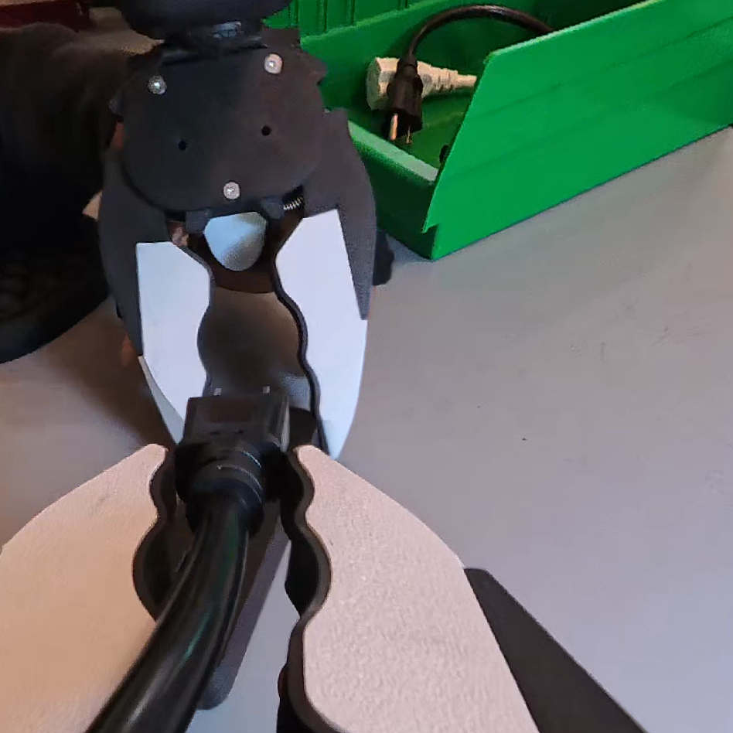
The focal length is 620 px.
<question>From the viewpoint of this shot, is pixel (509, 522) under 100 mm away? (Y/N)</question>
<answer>N.</answer>
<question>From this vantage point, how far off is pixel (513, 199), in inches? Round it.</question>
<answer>15 in.</answer>
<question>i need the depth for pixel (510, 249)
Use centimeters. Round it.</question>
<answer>39 cm.</answer>
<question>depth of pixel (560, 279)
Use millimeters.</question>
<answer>373 mm.</answer>
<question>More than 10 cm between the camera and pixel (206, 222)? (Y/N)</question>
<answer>Y.</answer>
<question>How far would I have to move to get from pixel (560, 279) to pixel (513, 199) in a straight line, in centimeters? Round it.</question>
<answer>5 cm.</answer>
